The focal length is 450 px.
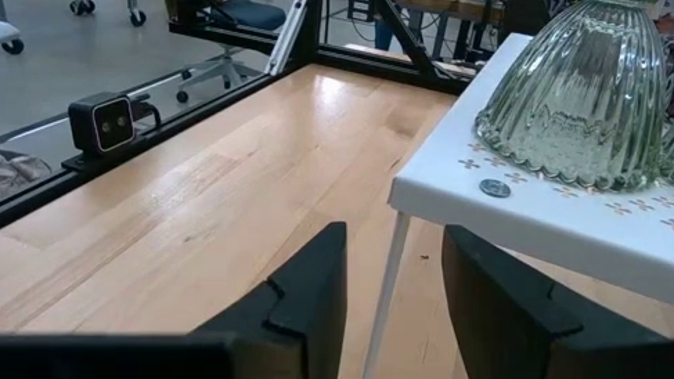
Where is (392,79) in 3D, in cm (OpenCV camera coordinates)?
(9.3, -18.4, 74.0)

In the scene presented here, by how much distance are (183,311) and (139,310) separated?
0.026 metres

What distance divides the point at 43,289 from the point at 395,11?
0.610m

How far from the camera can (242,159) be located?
45.9 centimetres

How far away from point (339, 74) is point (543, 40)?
602mm

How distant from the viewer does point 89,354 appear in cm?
3.5

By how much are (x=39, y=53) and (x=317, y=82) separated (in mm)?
3141

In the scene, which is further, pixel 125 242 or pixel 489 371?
pixel 125 242

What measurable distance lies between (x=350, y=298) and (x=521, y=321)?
249 mm

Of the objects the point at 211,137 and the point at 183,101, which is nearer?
the point at 211,137

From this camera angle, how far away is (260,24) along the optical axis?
0.839m

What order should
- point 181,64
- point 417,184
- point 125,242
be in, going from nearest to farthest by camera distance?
point 417,184, point 125,242, point 181,64

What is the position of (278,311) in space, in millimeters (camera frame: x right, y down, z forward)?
(-8, 17, 65)

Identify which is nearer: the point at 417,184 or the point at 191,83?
the point at 417,184

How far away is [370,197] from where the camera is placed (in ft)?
1.383

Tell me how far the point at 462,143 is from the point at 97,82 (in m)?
2.990

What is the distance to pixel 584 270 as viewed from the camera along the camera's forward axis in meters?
0.130

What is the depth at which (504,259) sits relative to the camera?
0.276 feet

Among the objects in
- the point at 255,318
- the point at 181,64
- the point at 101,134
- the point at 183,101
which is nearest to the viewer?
the point at 255,318

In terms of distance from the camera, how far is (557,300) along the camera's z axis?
0.067m

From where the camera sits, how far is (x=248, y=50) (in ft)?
2.707

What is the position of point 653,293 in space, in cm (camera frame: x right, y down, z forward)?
(9.1, 3.0, 12.4)

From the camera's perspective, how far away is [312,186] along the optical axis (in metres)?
0.429
